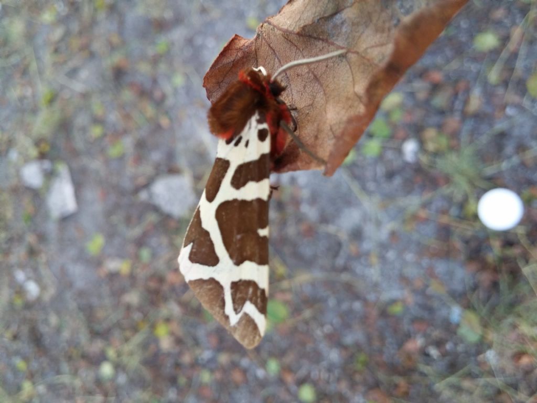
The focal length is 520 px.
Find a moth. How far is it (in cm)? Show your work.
Pixel: (238, 205)
Opposite edges: (225, 326), (257, 68)
Size in pixels = √((257 − 225)² + (326 − 68)²) = 260 px
Actual size ≈ 3.3 cm
Depth = focal length × actual size ÷ size in pixels = 520 × 3.3 ÷ 260 = 6.6 cm
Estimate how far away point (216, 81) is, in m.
0.068
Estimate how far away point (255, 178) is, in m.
0.064
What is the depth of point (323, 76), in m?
0.059
